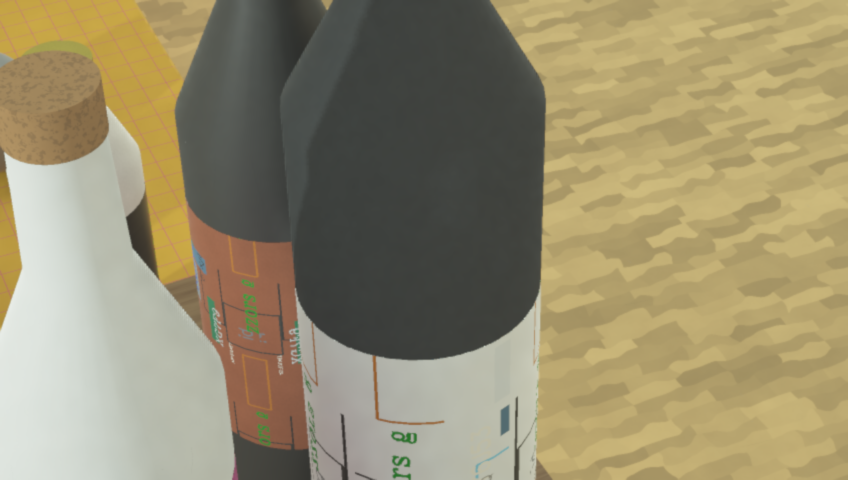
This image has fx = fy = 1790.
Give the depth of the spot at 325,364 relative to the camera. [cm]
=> 62.7 cm
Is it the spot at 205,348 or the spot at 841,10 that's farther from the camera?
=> the spot at 841,10
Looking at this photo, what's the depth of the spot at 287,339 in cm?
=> 69.5 cm
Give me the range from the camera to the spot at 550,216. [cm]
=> 188.0 cm
